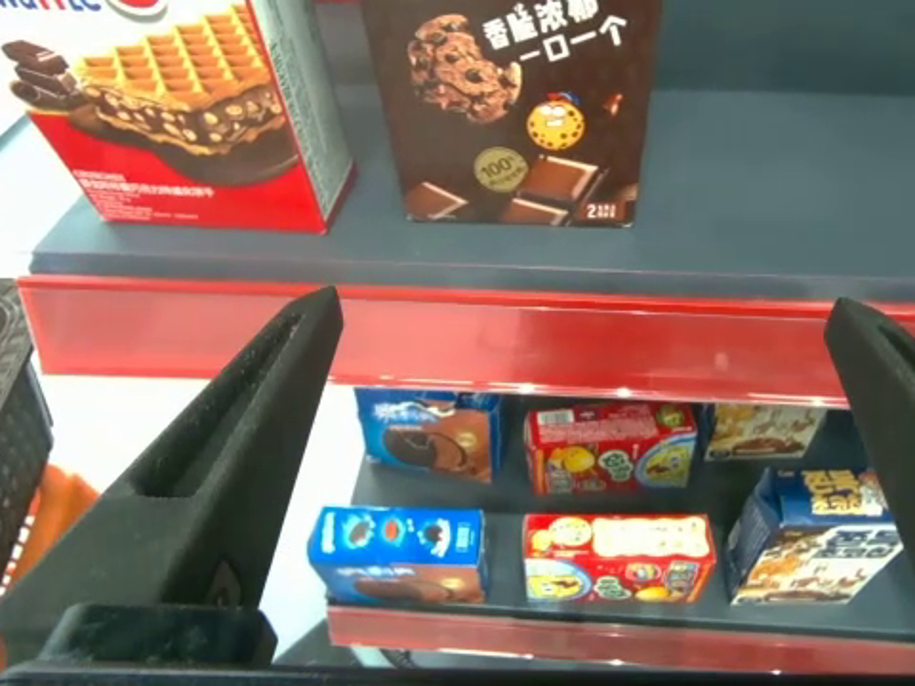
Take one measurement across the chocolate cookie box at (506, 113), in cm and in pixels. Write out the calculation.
True size ≈ 8.3 cm
Endpoints: (386, 113), (647, 113)
Size in pixels = 647 - 386 = 261 px
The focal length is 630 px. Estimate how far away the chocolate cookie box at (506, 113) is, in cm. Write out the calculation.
Depth = focal length · true size / size in pixels = 630 · 8.3 / 261 = 20.0 cm
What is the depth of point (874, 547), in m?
0.426
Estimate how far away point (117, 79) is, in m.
0.186
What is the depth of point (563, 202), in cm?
22.3
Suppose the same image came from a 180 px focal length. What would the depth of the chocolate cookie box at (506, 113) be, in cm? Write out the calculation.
Depth = focal length · true size / size in pixels = 180 · 8.3 / 261 = 5.7 cm
